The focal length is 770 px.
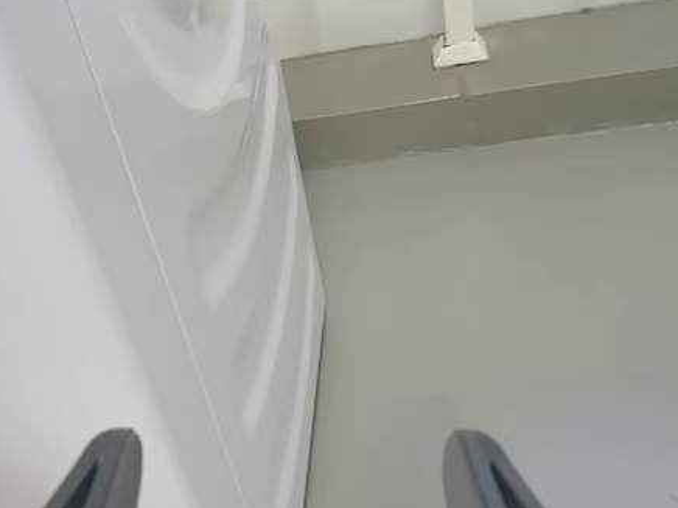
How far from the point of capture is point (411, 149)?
1.136 m

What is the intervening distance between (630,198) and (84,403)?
79.1cm

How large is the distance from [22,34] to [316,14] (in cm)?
108.6

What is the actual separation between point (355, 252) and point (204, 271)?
54.8 cm

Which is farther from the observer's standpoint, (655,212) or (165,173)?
(655,212)

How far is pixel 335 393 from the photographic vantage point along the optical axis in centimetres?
73.6

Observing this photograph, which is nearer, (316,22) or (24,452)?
(24,452)

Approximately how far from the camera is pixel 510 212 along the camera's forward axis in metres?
0.972

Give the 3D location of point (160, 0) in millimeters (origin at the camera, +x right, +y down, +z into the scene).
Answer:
(-88, -121, 392)

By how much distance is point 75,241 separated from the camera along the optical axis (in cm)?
27.2

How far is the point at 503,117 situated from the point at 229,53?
65.4 cm

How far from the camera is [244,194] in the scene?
51.5 cm

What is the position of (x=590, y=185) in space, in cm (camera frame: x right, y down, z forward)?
(30.2, -7.9, 99.5)

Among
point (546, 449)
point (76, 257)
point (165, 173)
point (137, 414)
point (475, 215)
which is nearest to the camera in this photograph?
point (76, 257)

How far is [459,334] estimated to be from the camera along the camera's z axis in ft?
2.581

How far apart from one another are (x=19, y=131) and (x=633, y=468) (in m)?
0.539

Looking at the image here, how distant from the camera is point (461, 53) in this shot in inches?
47.57

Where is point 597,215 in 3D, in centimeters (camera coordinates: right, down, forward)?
(29.5, -4.1, 93.6)

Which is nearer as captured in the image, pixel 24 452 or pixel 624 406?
pixel 24 452

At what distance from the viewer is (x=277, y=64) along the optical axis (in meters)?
0.716

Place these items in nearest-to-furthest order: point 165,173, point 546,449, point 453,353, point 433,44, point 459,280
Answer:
1. point 165,173
2. point 546,449
3. point 453,353
4. point 459,280
5. point 433,44

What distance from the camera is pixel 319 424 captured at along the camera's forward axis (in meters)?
0.701

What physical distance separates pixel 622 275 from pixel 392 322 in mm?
241
